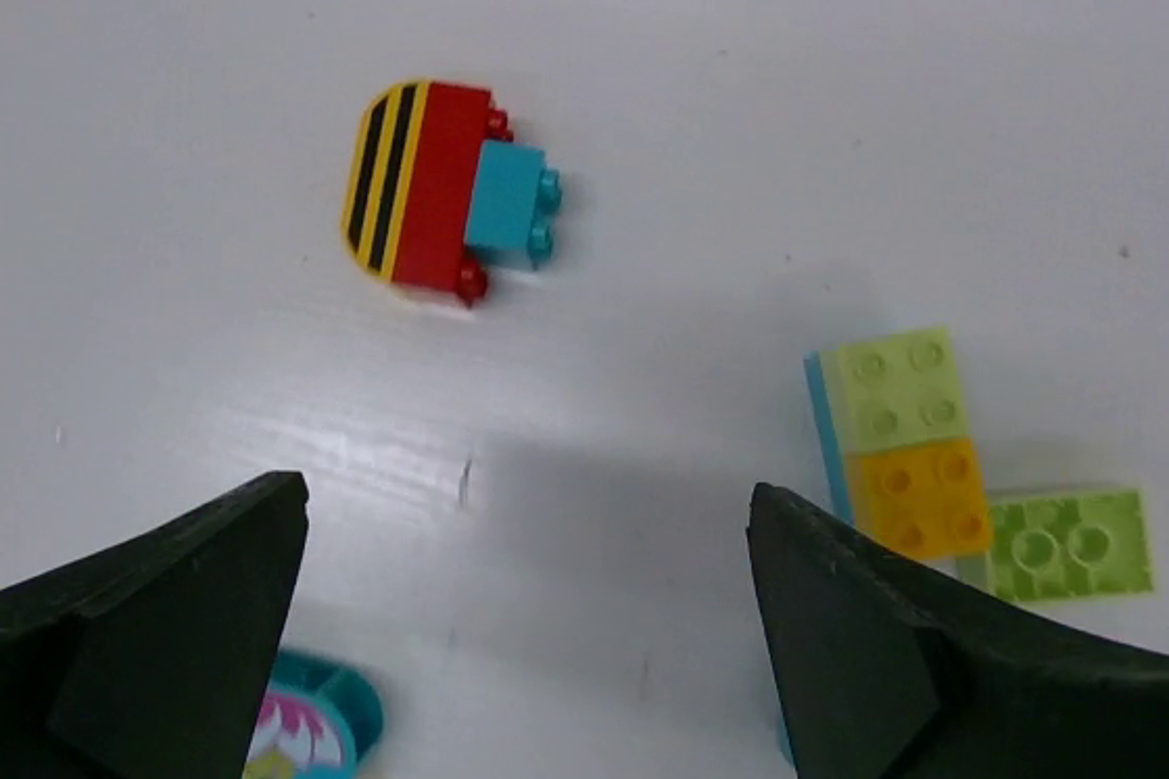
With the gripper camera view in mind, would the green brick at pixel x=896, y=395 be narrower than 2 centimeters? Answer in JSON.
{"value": false}

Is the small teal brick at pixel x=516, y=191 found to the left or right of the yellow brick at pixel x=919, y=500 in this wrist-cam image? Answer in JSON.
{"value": "left"}

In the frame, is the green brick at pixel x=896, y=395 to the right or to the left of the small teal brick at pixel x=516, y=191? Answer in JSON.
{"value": "right"}

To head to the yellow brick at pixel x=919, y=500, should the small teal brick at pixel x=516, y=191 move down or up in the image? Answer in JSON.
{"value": "down"}

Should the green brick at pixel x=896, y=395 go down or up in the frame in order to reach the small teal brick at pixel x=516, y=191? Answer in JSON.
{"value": "up"}

